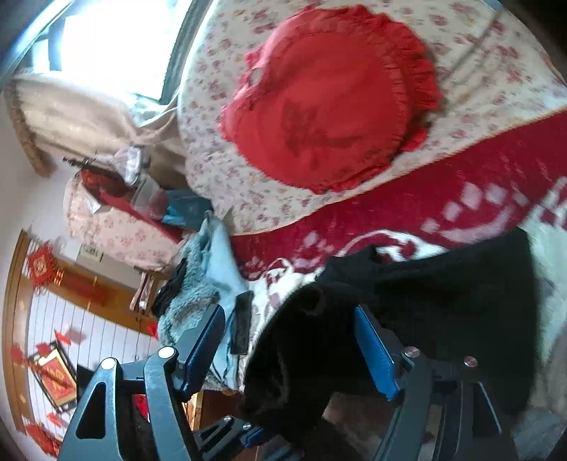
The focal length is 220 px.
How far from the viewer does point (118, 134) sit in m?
0.70

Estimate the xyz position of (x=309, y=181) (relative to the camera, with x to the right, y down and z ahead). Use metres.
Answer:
(0.049, -0.142, 0.425)

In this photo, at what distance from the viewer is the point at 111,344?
1.33m

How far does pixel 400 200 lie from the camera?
0.24 m

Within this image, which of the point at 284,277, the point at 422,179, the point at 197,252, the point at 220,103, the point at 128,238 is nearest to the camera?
the point at 422,179

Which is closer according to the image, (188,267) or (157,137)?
(188,267)

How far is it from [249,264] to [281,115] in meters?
0.41

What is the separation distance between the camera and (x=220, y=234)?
2.218 feet

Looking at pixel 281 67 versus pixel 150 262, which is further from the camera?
pixel 150 262

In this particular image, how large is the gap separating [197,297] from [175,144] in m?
0.94

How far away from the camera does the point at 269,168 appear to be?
43.7 centimetres

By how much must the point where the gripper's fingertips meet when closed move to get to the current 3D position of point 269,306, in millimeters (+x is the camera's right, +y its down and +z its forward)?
(-32, 76, 303)

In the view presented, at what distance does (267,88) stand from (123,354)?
6.946 feet

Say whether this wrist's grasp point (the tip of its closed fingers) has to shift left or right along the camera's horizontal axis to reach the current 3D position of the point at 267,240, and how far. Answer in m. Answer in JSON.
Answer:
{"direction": "left", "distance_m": 0.048}

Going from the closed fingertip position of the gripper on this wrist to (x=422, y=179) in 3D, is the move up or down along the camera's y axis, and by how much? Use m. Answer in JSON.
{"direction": "up", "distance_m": 0.124}

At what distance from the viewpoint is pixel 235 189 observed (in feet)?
2.42

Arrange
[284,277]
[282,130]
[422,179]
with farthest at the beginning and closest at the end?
[284,277], [282,130], [422,179]

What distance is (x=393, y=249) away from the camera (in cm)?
22.6

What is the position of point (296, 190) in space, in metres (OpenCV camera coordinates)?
(0.033, -0.165, 0.582)

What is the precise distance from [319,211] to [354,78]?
0.815 ft

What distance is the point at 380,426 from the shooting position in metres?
0.15

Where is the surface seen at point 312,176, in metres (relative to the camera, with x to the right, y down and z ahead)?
(0.054, -0.145, 0.403)

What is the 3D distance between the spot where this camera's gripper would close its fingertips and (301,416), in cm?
9.7

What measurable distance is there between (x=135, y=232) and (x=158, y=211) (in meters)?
0.60

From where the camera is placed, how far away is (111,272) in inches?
59.42

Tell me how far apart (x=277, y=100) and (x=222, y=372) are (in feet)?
1.99

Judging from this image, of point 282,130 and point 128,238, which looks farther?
point 128,238
